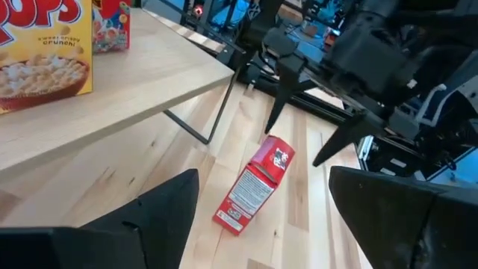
I need the approach-axis distance from the fingertips to the red box at column 118, row 33. A rough figure will do.

187 millimetres in the pointing direction.

Where does the red box at column 118, row 33 sit laterally compared with the fingertips? A rough figure will do.

My estimate is 145 millimetres to the left.

